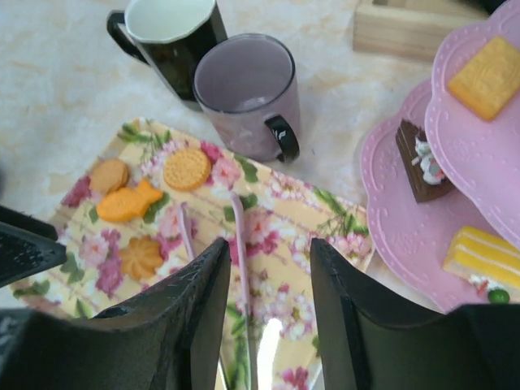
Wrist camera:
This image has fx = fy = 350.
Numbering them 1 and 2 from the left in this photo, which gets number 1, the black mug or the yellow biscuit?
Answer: the black mug
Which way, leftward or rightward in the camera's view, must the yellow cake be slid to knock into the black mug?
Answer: leftward
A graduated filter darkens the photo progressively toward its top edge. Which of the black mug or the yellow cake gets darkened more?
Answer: the black mug
